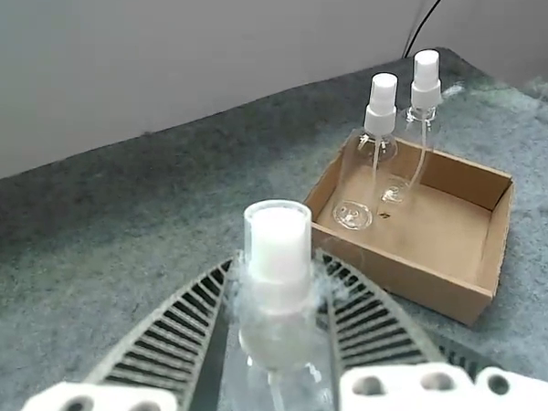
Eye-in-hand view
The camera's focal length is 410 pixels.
Input: please estimate depth for point (503, 212)
I need it in centimeters.
Output: 36.2
Input: What's the depth to point (497, 28) in centimeters?
Output: 71.8
Input: Distance of point (310, 110) from the lens in centimeters?
Output: 53.0
Input: Which one's further back, point (169, 270) or point (438, 276)?
Output: point (169, 270)
Input: Tell me the distance from the camera to point (303, 110). I need it in centimeters.
Output: 52.9
Input: What's the distance to point (132, 178) from the camera position in centimeters?
Output: 42.3
